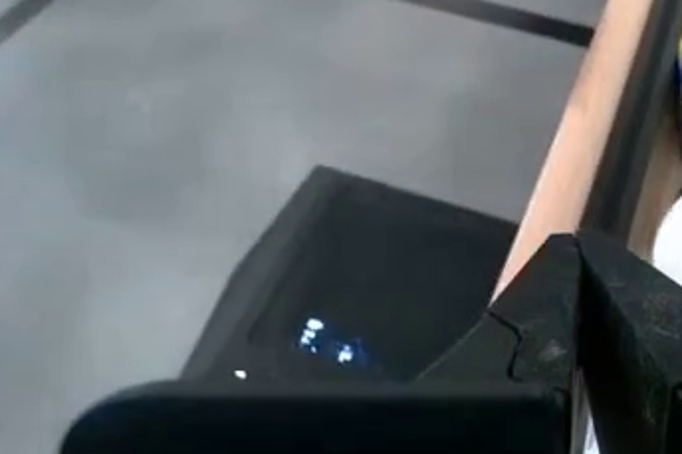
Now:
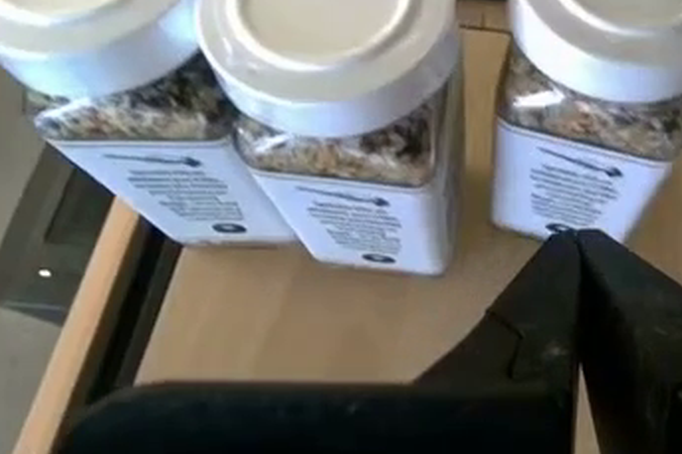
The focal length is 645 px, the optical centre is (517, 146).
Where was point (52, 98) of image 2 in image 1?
out of view
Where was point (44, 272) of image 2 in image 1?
[240, 373]
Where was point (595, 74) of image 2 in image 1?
out of view
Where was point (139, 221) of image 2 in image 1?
hidden
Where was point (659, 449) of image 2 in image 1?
on the gripper
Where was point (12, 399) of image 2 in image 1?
out of view
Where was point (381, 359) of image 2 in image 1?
out of view
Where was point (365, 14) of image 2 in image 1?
out of view
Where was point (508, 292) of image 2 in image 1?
on the gripper
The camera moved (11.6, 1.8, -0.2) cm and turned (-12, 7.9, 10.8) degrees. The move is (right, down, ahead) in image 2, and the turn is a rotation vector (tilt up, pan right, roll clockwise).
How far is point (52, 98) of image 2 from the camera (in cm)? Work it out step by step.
Match in image 1: out of view, so can't triangulate
Estimated depth ≈ 11.6 cm
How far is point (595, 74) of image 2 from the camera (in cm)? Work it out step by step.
Match in image 1: out of view, so can't triangulate
Estimated depth ≈ 11.4 cm
